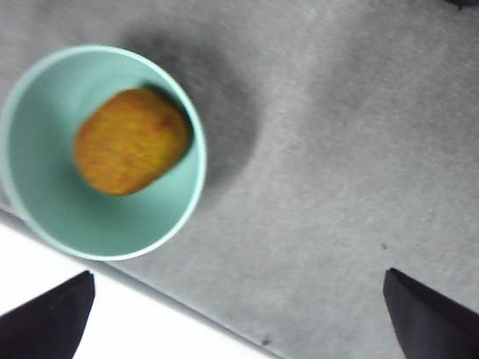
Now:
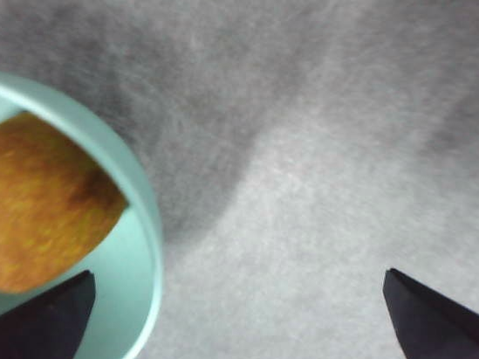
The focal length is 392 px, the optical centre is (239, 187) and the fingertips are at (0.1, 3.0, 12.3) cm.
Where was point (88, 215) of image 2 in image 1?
[166, 135]
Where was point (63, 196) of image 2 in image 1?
[154, 122]
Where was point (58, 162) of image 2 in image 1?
[152, 105]
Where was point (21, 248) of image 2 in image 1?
[128, 155]
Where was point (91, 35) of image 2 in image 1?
[172, 53]
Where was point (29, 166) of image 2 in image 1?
[138, 105]
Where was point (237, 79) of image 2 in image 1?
[254, 72]
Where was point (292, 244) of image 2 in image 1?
[295, 184]
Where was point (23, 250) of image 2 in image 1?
[128, 156]
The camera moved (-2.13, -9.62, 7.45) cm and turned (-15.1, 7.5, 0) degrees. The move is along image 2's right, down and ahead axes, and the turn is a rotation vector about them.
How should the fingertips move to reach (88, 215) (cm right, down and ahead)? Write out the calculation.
In image 1: (166, 135)
Lens distortion: small
Corrected for the turn = (166, 135) rotated by (15.1, -7.5, 0) degrees = (103, 19)
Shift in y = 19 - 215 = -196 px
Pixels from centre = 19 - 187 = -168 px
Depth = (focal length × move down - pixels from centre × move ahead) / shift = (392 × (-9.62) - (-168) × 7.45) / (-196) = (-3771.04 - (-1251.6)) / (-196) = -2519.44 / (-196) = 12.9 cm
Right of the camera = (x - centre x) × depth / focal length = (88 - 239) × 12.9 / 392 = -5.0 cm
Down from the camera = (y - centre y) × depth / focal length = (215 - 187) × 12.9 / 392 = 0.9 cm
Offset = (right, down, depth) - fingertips = (-5.0, 0.9, 12.9) - (0.1, 3.0, 12.3) = (-5.1, -2.1, 0.6) cm
If I closed now, would that point be between the fingertips? no
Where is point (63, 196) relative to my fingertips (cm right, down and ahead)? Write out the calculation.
In image 1: (154, 122)
Lens distortion: small
Corrected for the turn = (154, 122) rotated by (15.1, -7.5, 0) degrees = (88, 3)
Shift in y = 3 - 196 = -193 px
Pixels from centre = 3 - 187 = -184 px
Depth = (focal length × move down - pixels from centre × move ahead) / shift = (392 × (-9.62) - (-184) × 7.45) / (-193) = (-3771.04 - (-1370.8)) / (-193) = -2400.24 / (-193) = 12.4 cm
Right of the camera = (x - centre x) × depth / focal length = (63 - 239) × 12.4 / 392 = -5.6 cm
Down from the camera = (y - centre y) × depth / focal length = (196 - 187) × 12.4 / 392 = 0.3 cm
Offset = (right, down, depth) - fingertips = (-5.6, 0.3, 12.4) - (0.1, 3.0, 12.3) = (-5.7, -2.7, 0.1) cm
If I closed now, would that point be between the fingertips? no
